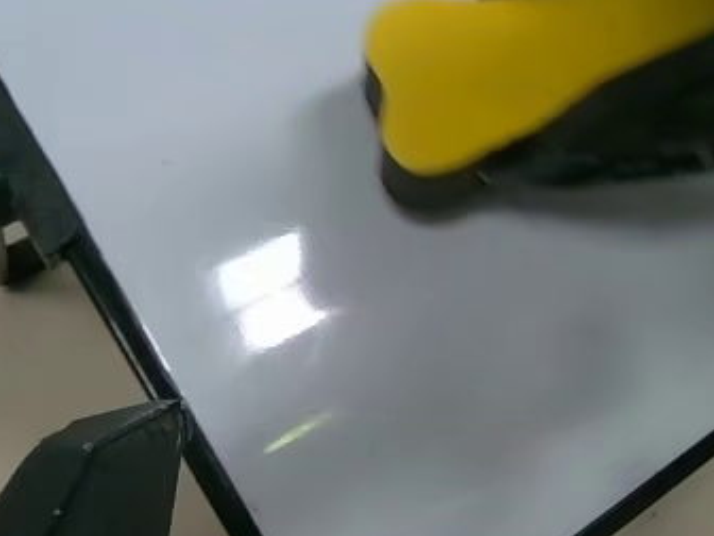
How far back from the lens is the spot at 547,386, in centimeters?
16.4 cm.
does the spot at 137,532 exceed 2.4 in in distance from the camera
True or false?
True.
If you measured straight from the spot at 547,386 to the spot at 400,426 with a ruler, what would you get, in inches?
1.2 in.
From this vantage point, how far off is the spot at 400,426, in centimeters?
15.5 cm.
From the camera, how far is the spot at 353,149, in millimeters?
169 mm.
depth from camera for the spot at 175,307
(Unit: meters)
0.151 m.
